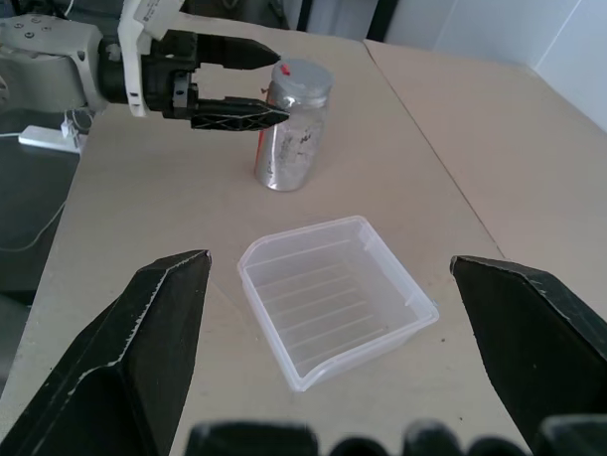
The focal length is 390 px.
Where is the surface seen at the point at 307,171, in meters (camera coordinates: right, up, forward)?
(0.004, 0.054, 0.377)

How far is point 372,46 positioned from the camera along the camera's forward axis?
70.6cm

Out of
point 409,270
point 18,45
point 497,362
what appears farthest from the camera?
point 409,270

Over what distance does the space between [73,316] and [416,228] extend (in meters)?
0.30

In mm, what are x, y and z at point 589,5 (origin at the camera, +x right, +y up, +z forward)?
(486, 379, 663)

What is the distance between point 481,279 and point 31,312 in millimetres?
267

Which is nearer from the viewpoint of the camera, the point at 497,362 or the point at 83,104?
the point at 497,362

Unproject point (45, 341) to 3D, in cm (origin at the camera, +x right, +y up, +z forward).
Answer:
(-15.7, -6.9, 23.5)

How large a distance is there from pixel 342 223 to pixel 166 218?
0.14 metres

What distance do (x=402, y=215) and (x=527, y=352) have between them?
1.073ft

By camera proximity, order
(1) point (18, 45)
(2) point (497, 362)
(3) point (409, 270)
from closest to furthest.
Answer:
(2) point (497, 362)
(1) point (18, 45)
(3) point (409, 270)

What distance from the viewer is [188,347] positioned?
85 mm

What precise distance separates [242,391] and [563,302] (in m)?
0.21

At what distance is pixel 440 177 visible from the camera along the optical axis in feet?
1.49

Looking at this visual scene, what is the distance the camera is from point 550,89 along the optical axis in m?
0.77

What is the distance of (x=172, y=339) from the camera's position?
74mm

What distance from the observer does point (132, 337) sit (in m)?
0.06

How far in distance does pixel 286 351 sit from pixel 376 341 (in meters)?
0.06

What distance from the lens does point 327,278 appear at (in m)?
0.31

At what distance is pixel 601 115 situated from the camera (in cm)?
64.3

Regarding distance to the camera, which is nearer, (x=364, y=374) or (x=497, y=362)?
(x=497, y=362)

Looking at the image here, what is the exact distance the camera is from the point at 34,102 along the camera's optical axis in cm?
27.0

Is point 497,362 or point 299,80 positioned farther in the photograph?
point 299,80
